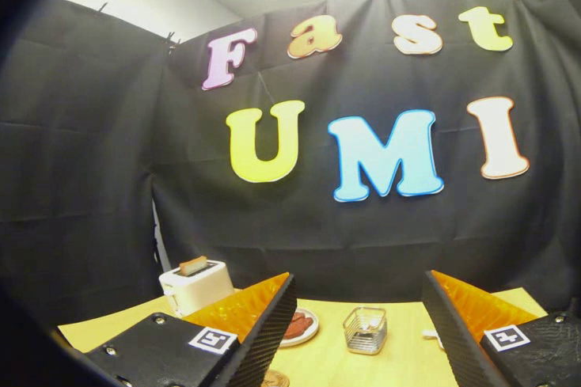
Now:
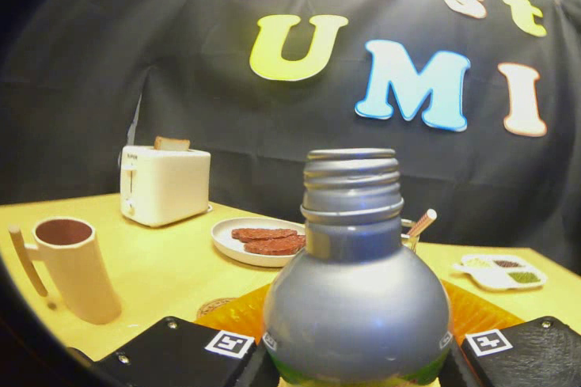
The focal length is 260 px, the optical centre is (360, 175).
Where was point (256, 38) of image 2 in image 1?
[230, 140]
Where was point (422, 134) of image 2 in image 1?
[401, 204]
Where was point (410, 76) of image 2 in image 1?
[377, 151]
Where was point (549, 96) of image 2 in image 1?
[528, 122]
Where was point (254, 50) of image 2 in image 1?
[232, 153]
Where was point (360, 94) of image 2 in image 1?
[336, 180]
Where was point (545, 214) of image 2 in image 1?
[541, 246]
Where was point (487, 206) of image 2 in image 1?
[480, 256]
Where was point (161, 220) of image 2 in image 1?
hidden
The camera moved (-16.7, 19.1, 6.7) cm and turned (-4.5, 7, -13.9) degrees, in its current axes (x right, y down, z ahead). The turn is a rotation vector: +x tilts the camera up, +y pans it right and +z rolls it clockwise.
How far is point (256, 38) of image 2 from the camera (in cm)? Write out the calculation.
Match in image 1: (230, 140)
Lens distortion: too large to triangulate
Depth by eye ≈ 72.2 cm
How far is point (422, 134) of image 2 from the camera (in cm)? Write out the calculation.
Match in image 1: (401, 204)
Lens distortion: too large to triangulate
Depth by eye ≈ 70.9 cm
